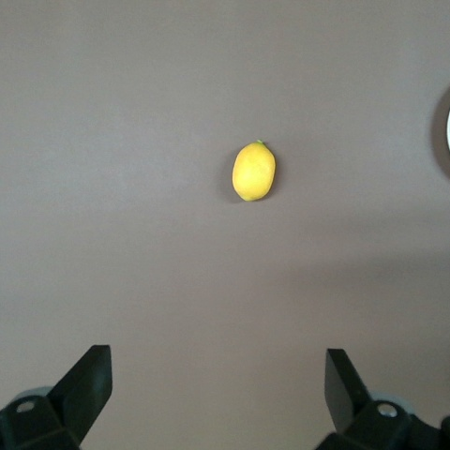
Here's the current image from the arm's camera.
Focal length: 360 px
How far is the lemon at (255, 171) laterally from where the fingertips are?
Right: 2.9 cm.

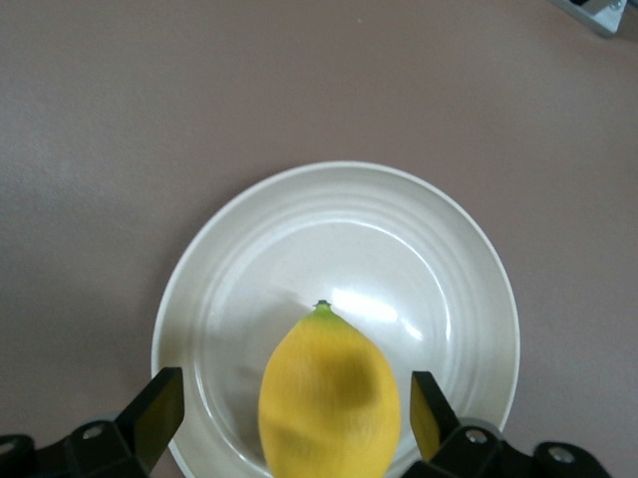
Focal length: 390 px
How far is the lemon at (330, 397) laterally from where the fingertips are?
Right: 1.4 cm.

